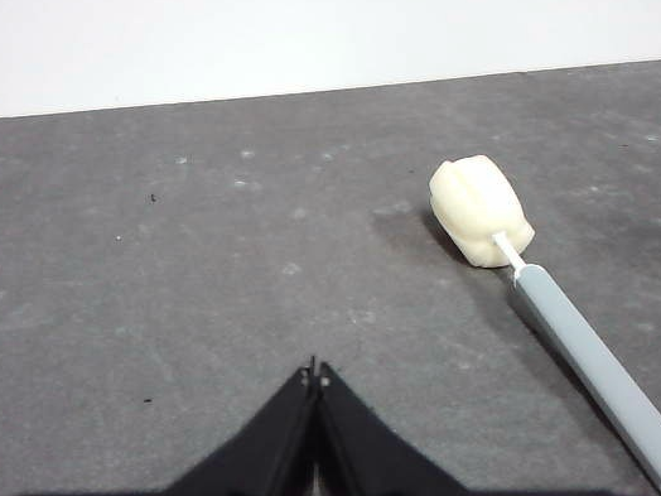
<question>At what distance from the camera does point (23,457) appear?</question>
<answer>I'd say 25.5 cm.</answer>
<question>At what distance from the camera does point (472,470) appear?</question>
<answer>I'd say 25.0 cm.</answer>
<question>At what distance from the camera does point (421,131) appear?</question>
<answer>I'd say 62.1 cm.</answer>
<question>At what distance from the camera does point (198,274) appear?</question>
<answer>I'd say 38.5 cm.</answer>
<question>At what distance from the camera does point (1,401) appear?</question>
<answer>I'd say 28.3 cm.</answer>
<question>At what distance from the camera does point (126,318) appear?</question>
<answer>I'd say 34.3 cm.</answer>
